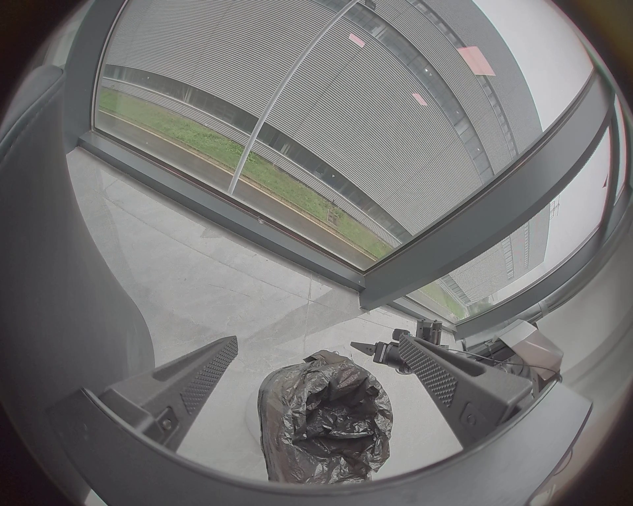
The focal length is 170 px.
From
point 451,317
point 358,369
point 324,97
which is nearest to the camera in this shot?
point 358,369

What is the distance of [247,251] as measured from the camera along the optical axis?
0.538 meters

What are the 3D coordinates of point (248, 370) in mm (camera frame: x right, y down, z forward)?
(-165, 285, 353)

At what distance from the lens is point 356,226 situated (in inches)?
23.99

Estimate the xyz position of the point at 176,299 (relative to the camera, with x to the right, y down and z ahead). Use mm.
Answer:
(-339, 111, 335)

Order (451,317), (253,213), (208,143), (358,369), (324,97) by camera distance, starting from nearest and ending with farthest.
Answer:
(358,369), (324,97), (208,143), (253,213), (451,317)

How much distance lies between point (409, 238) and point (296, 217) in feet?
1.478

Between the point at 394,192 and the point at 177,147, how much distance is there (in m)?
0.713

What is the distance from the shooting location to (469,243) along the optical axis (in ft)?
1.399

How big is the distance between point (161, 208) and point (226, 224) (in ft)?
0.731

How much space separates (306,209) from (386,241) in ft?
1.120

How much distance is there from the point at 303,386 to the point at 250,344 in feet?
0.828

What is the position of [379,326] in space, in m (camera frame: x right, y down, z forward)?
(0.293, 0.338, 0.732)

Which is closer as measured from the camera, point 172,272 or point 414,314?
point 172,272

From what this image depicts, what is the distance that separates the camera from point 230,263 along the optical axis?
1.572 ft

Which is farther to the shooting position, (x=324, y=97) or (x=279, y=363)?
(x=279, y=363)

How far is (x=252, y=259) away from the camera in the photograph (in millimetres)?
534

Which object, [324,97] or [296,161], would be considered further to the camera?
[296,161]

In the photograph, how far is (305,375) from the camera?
0.219 m

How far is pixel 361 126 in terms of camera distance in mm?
365

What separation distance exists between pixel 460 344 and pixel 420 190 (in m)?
1.925

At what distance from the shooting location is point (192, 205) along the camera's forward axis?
1.517 feet

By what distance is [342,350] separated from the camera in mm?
549
